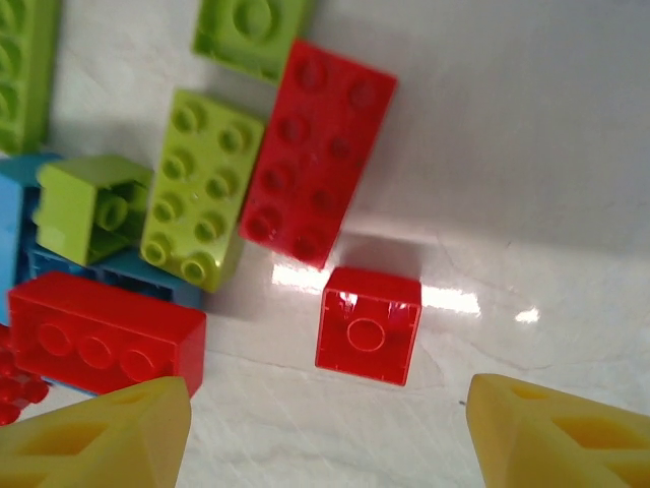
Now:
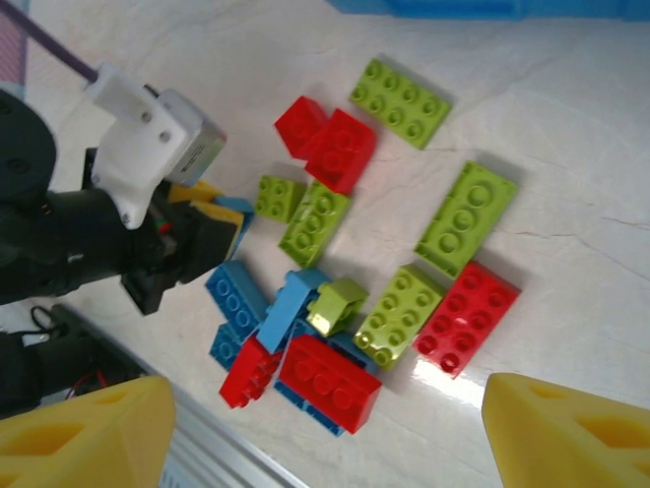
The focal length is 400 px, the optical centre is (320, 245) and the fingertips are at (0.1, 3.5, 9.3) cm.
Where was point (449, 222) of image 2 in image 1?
out of view
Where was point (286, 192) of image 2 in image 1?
out of view
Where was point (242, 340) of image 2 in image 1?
out of view
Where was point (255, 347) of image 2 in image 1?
out of view
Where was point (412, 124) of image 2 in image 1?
out of view
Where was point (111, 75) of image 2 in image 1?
out of view
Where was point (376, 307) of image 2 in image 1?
[157, 182]
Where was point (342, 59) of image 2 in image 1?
out of view
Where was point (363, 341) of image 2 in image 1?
[154, 251]
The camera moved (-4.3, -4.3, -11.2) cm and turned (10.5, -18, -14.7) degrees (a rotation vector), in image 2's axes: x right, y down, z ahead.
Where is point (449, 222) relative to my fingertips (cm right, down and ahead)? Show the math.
In image 1: out of view, so can't triangulate
Depth: about 23.7 cm
Right of the camera = (x - centre x) * depth / focal length = (449 - 320) * 23.7 / 400 = 7.6 cm
Down from the camera = (y - centre y) * depth / focal length = (222 - 245) * 23.7 / 400 = -1.4 cm
From the fingertips = (right, down, depth) - fingertips = (7.6, -1.4, 23.7) - (0.1, 3.5, 9.3) = (7.5, -4.9, 14.4) cm
Would closing now pinch that exact spot? no
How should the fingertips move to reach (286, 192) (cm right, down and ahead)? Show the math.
In image 1: out of view, so can't triangulate
Depth: about 29.4 cm
Right of the camera = (x - centre x) * depth / focal length = (286 - 320) * 29.4 / 400 = -2.5 cm
Down from the camera = (y - centre y) * depth / focal length = (192 - 245) * 29.4 / 400 = -3.9 cm
From the fingertips = (right, down, depth) - fingertips = (-2.5, -3.9, 29.4) - (0.1, 3.5, 9.3) = (-2.6, -7.4, 20.1) cm
Would closing now pinch that exact spot? no
